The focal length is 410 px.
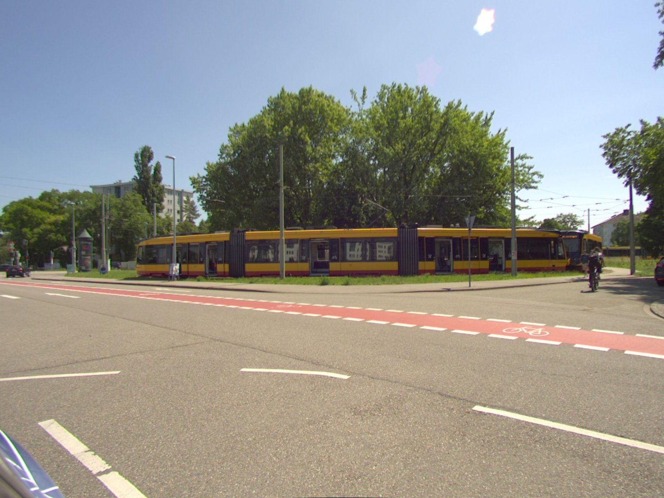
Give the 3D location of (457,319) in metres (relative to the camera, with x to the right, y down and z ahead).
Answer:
(2.87, 1.57, 9.40)

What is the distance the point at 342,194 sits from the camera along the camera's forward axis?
40624 millimetres

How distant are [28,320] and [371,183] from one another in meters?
37.9

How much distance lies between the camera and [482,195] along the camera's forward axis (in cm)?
4238

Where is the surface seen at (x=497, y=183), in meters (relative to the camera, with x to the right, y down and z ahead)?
(15.55, -5.96, 38.37)

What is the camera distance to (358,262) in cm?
2684

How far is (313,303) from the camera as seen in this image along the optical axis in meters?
13.9

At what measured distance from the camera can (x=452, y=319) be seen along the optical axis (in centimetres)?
948

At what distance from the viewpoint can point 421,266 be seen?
87.0ft

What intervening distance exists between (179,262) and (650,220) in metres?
70.7

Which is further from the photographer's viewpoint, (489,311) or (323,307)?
(323,307)

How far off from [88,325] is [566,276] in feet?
92.3

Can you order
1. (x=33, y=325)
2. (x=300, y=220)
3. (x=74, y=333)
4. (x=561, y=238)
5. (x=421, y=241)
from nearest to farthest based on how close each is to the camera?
(x=74, y=333), (x=33, y=325), (x=421, y=241), (x=561, y=238), (x=300, y=220)

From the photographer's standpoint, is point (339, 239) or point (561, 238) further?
point (561, 238)

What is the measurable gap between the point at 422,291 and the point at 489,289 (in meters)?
3.28

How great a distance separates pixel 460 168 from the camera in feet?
126

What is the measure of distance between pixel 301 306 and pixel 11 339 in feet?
23.3

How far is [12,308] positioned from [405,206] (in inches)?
1222

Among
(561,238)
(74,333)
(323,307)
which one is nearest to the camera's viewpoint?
(74,333)

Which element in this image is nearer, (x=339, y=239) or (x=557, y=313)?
(x=557, y=313)

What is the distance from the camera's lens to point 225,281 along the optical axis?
27379mm

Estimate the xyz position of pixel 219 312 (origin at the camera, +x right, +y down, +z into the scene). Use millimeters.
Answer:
(-3143, 1722, 11711)

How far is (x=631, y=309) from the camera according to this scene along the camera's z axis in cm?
1089
